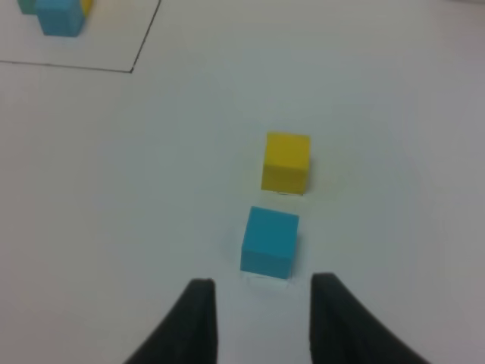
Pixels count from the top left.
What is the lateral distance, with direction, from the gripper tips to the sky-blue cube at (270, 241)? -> Right by 25 mm.
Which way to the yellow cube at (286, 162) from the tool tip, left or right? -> Right.
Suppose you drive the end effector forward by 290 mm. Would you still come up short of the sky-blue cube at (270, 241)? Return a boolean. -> False
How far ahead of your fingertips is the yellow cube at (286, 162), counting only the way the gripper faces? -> Roughly 287 mm.
